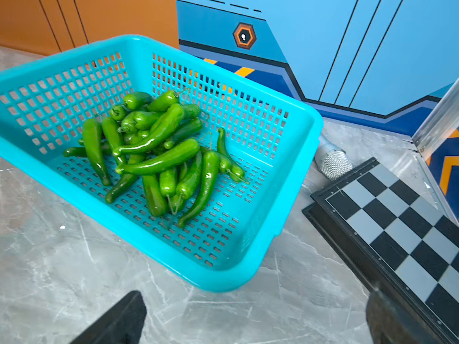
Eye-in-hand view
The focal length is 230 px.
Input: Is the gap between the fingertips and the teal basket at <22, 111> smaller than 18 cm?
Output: no
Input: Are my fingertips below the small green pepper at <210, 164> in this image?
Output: yes
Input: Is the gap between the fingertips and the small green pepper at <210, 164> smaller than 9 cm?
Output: no
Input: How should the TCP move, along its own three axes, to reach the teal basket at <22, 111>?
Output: 28.7 cm to the left, 3.0 cm up, 21.5 cm forward
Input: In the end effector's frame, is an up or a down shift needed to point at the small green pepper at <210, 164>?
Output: down
